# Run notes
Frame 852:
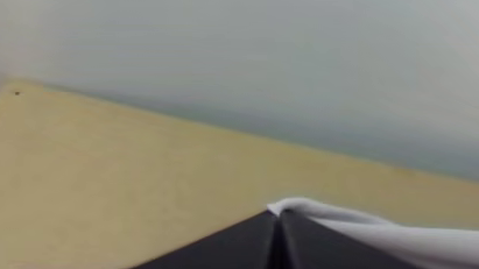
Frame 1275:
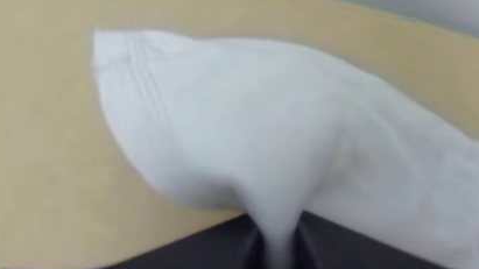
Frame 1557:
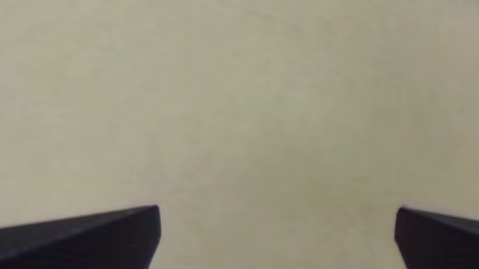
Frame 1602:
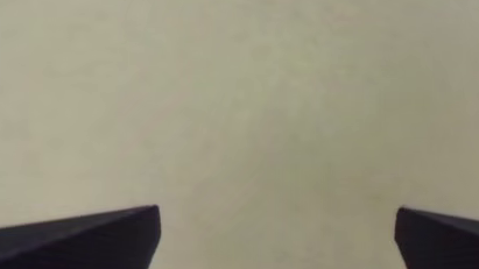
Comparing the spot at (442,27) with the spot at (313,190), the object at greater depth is the spot at (442,27).
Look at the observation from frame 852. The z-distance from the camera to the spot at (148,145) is 0.50 meters.
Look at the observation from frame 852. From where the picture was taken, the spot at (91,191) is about 0.43 meters away.
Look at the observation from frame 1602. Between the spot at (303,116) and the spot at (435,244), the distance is 0.24 meters.
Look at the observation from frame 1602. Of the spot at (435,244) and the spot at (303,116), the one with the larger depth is the spot at (303,116).
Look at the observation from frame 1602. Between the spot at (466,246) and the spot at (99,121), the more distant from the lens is the spot at (99,121).
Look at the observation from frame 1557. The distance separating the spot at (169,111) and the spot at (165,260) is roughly 0.12 meters.
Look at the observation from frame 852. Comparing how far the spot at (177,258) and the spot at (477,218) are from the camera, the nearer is the spot at (177,258).
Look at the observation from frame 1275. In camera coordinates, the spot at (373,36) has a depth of 0.33 meters.
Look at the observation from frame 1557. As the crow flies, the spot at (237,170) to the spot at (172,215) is 0.06 meters.
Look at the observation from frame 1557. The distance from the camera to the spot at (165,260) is 0.28 meters.
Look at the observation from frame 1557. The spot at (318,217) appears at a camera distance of 0.31 meters.
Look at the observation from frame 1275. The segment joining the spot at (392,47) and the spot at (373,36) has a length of 0.02 meters.
